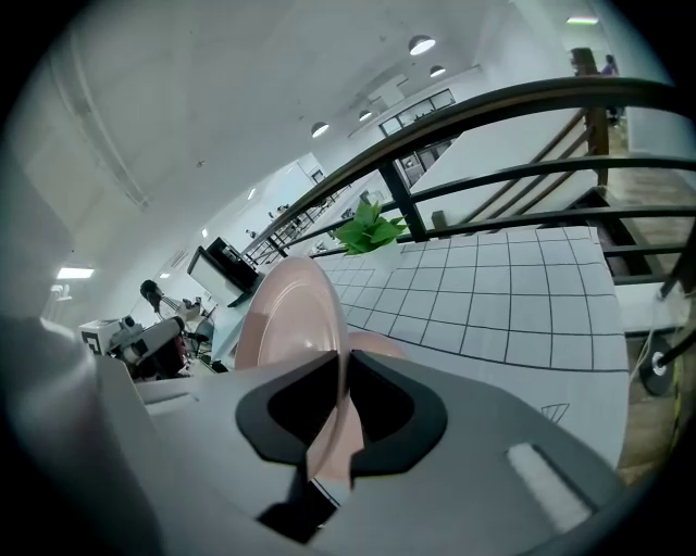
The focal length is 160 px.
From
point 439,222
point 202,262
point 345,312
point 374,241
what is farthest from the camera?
point 439,222

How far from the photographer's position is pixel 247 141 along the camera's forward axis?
2.937 m

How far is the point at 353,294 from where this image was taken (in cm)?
46.5

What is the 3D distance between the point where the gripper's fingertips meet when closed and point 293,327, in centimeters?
10.5

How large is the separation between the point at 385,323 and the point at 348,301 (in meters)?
0.150

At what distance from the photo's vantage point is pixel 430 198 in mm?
525

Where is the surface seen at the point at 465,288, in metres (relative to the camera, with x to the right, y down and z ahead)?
(0.222, 0.035, 0.274)

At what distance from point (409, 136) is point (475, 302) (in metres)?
0.479

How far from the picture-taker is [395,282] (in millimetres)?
401

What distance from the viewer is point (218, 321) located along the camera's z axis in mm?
1206

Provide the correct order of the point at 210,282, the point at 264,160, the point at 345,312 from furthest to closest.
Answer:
the point at 264,160, the point at 210,282, the point at 345,312

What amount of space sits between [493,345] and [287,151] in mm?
5509

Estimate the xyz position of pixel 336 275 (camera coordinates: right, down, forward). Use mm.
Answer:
(-50, 20, 605)

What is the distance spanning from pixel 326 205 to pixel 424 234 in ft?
17.451

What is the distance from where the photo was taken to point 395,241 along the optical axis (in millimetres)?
393

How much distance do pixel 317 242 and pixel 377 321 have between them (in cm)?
472.7

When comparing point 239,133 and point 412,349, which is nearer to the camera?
point 412,349

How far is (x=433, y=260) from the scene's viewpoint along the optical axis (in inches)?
14.76

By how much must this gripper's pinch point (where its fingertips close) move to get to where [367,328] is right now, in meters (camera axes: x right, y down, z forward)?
(0.045, 0.079, 0.247)

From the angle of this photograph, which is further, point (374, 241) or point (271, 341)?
point (374, 241)

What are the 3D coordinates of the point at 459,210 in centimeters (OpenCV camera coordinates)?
(137.5, -75.4, 176.3)

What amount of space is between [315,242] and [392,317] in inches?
185.65

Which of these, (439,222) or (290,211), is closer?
(290,211)

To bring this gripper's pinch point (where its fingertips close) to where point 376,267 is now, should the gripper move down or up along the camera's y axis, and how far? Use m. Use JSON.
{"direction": "up", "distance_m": 0.059}

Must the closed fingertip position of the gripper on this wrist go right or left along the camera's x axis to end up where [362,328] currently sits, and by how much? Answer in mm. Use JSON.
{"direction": "right", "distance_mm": 36}

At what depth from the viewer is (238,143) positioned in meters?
2.806

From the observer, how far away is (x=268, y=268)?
1302 mm
